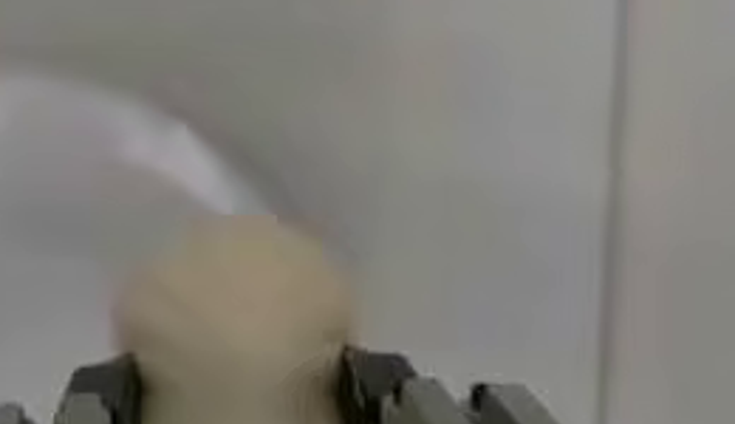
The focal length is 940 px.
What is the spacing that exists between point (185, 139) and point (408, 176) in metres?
0.13

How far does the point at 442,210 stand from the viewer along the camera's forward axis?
53.4 centimetres

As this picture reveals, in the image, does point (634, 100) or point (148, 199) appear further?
point (634, 100)

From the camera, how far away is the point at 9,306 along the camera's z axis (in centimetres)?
43.3

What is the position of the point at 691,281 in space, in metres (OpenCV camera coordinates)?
(0.159, 0.034, 0.511)

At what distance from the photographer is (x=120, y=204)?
453mm

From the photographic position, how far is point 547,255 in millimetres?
558

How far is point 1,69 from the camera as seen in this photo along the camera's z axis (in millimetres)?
439

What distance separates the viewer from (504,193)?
55.0cm

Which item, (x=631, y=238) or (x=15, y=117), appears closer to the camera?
(x=15, y=117)

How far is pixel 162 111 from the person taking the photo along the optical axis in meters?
0.47

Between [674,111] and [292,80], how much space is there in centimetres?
20.5

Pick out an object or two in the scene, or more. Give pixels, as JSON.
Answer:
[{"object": "held bun", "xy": [230, 306]}]

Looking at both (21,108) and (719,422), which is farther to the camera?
(719,422)

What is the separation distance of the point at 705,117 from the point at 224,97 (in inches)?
9.67

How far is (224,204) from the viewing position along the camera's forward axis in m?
0.47

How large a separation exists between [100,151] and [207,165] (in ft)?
0.18

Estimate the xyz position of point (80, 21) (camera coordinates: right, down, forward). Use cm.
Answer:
(-14.7, -9.8, 46.1)
